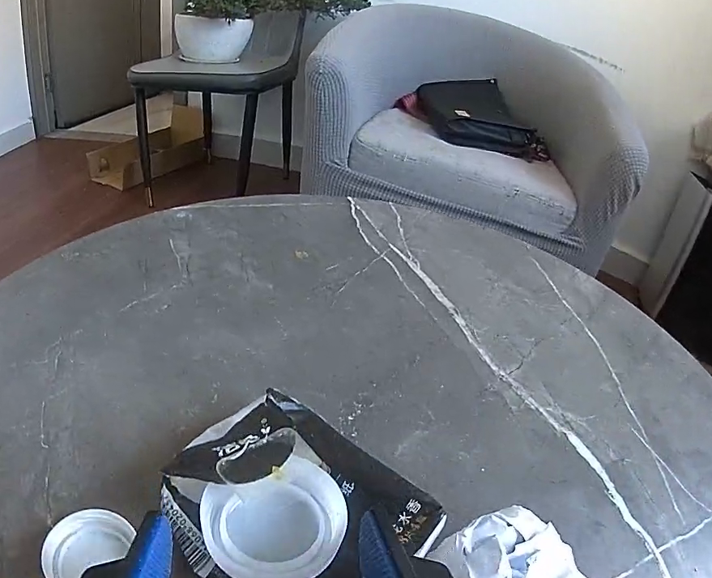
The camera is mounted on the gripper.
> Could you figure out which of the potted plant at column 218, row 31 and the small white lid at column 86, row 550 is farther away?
The potted plant is further away.
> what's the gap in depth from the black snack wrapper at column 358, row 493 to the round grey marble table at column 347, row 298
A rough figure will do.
5 in, approximately.
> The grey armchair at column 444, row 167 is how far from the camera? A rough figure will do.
Roughly 38 in.
